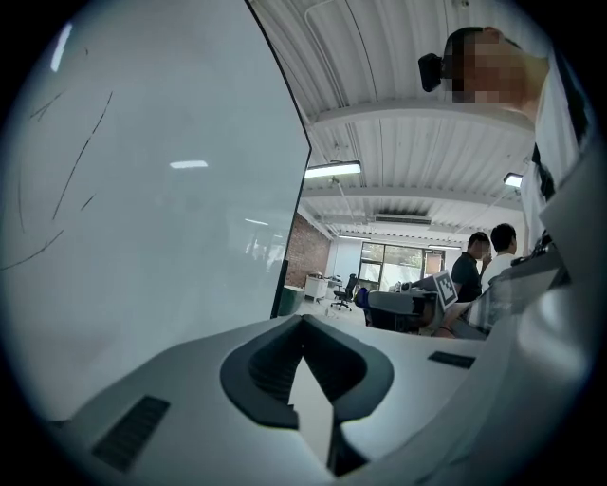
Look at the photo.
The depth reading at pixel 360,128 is 1.52 m.
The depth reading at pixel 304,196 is 3.52 m.
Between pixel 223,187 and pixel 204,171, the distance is 0.05 m.
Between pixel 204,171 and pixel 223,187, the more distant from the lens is pixel 223,187.
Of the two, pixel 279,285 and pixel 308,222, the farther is pixel 308,222.
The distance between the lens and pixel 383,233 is 4.41 m.
